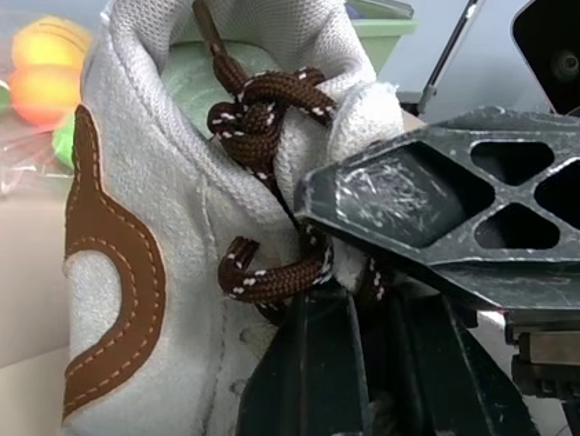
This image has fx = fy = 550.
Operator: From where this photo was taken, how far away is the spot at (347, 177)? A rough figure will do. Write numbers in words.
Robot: Seventy-five millimetres
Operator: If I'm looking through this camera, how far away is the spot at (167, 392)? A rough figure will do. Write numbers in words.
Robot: Ninety-three millimetres
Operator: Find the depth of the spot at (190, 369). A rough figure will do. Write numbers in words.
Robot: Ninety-four millimetres
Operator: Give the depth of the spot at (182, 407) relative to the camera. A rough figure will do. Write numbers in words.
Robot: Ninety-three millimetres
